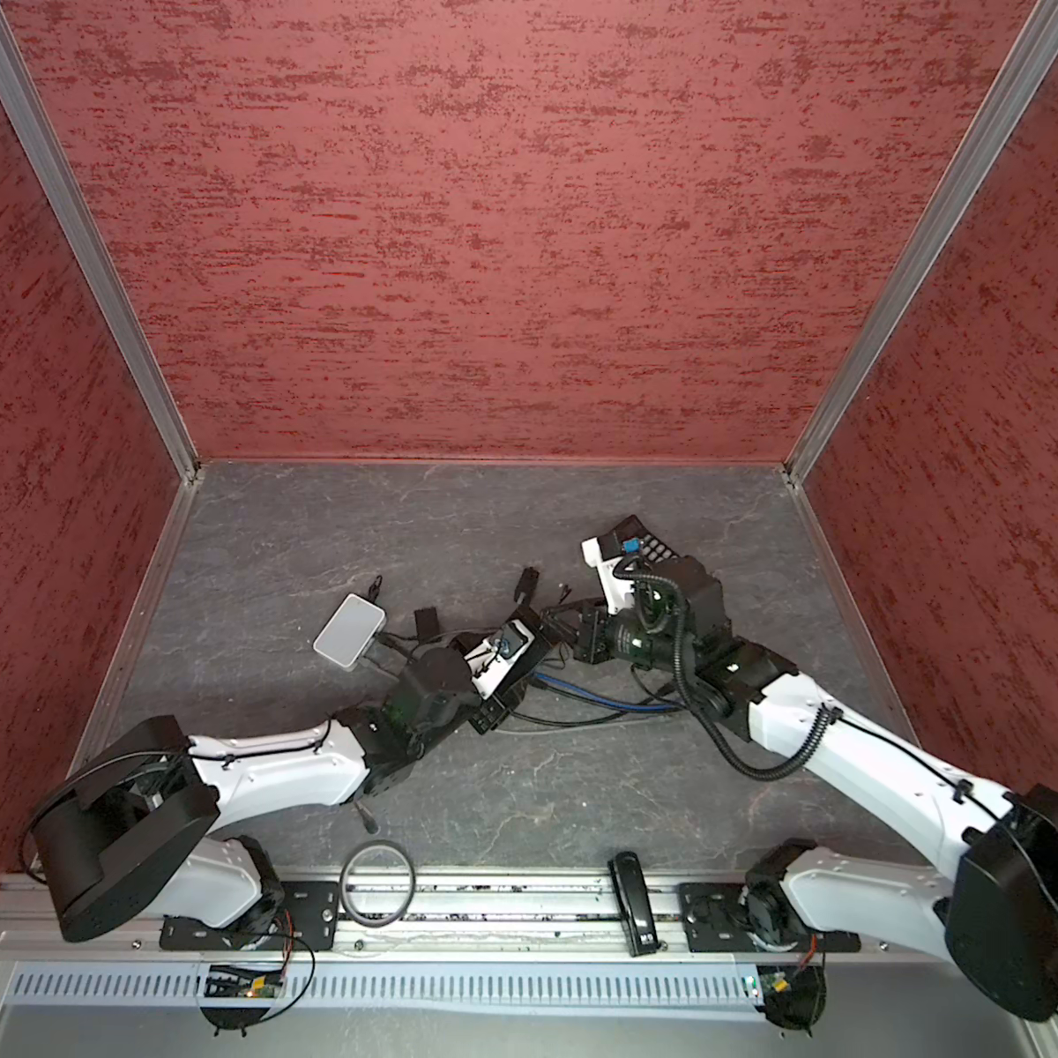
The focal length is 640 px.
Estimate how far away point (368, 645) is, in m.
0.971
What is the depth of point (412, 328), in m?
1.043
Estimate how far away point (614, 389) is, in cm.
113.4
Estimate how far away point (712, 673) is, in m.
0.606
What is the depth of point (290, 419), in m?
1.196
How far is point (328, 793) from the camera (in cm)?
58.8
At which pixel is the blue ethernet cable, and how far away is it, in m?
(561, 684), 0.947 m
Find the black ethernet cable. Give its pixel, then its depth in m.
(386, 637), 0.980 m
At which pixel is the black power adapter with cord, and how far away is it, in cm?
(426, 620), 100.7 cm
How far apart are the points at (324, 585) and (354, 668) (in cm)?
17.1
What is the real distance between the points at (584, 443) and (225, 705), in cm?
78.3
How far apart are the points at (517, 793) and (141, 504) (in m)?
0.789
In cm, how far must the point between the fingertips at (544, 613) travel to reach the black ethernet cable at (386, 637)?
29.2
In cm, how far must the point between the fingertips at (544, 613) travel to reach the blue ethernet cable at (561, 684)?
20.0
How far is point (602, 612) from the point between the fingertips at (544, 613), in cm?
10.7
